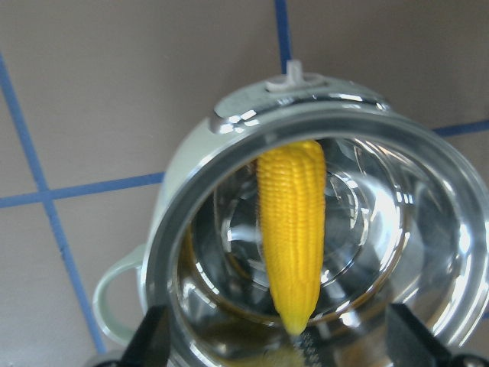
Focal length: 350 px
Give the end-effector-frame move to the corn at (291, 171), all three parts.
a. right: 0.7 inches, up: 2.3 inches and forward: 3.4 inches b. right: 0.7 inches, down: 2.3 inches and forward: 3.4 inches
Answer: a.
